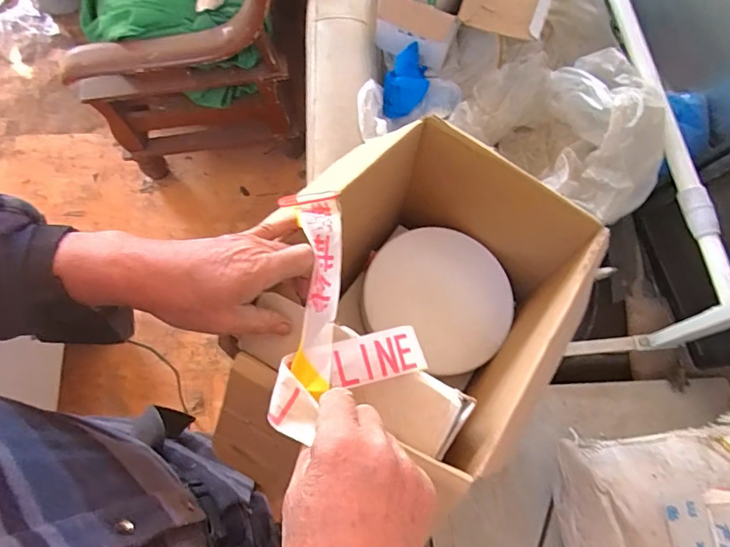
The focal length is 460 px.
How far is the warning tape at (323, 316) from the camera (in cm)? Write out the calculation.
Edge pixels: (309, 198), (309, 446)
Real size ≈ 20.8 cm
Apparent size = 446 - 198 = 248 px
Depth = focal length × real size / apparent size = 460 × 20.8 / 248 = 38.6 cm
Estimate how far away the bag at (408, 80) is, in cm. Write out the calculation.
Edge pixels: (409, 43), (407, 116)
Real size ≈ 14.5 cm
Apparent size = √((409 - 407)² + (116 - 43)²) = 73 px
Depth = focal length × real size / apparent size = 460 × 14.5 / 73 = 91.4 cm
